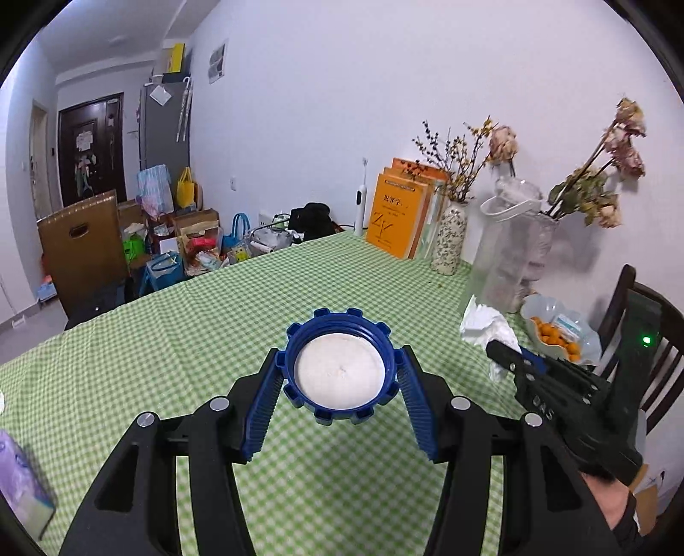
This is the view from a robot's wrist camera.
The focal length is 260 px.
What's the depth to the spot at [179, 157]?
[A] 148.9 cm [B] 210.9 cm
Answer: B
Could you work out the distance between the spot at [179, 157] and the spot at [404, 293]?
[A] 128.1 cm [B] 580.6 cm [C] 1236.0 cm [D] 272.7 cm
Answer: D
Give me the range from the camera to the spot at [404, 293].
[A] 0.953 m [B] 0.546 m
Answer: B
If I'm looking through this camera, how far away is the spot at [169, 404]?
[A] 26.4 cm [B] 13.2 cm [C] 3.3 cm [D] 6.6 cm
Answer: A
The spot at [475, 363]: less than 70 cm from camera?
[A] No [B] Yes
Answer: B
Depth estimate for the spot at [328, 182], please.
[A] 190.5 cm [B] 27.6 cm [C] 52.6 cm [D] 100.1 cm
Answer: D
